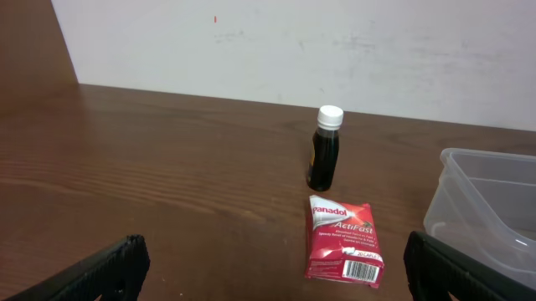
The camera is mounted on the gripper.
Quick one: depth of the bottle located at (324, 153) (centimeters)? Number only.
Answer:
33.9
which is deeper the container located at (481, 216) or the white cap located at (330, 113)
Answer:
white cap
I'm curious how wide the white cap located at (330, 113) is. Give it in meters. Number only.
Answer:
0.027
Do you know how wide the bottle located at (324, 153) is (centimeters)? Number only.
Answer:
3.1
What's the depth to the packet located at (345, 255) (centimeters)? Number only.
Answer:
24.8
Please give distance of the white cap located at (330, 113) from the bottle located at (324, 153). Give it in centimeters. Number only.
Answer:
5.1
